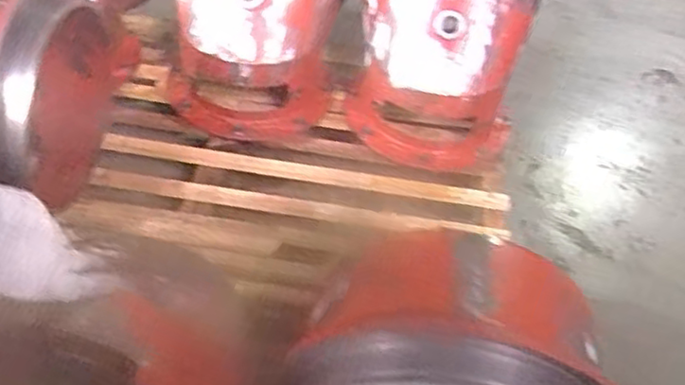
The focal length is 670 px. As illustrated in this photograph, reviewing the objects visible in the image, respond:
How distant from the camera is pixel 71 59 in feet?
3.72

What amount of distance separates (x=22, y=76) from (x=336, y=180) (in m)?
0.56

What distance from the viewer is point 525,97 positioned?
64.62 inches

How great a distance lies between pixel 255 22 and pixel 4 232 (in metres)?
0.75

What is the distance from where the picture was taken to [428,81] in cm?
116.5

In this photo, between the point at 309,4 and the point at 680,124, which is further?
the point at 680,124

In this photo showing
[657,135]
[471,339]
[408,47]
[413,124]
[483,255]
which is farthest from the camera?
[657,135]

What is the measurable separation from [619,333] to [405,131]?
52.5 centimetres

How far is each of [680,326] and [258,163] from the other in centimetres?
81.5

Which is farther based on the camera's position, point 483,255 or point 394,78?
point 394,78

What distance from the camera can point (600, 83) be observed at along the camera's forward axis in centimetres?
173.4

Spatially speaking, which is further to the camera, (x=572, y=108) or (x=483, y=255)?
(x=572, y=108)

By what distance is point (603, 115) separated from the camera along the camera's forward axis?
1642 millimetres

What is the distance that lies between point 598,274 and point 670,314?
0.14m

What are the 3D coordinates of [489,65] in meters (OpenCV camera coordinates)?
(0.259, -0.223, 1.172)

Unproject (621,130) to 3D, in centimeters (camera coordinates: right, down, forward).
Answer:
(66.6, -15.0, 160.4)

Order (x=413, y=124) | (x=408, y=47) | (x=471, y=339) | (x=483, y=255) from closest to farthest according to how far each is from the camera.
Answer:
1. (x=471, y=339)
2. (x=483, y=255)
3. (x=408, y=47)
4. (x=413, y=124)

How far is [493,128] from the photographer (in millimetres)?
1315

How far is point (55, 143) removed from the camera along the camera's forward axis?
3.742 ft

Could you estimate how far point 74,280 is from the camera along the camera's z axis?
543 mm

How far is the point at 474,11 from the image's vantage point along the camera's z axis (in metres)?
1.14

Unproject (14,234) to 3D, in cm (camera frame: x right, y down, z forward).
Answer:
(-24.1, 3.0, 49.5)

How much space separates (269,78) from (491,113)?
41.9cm
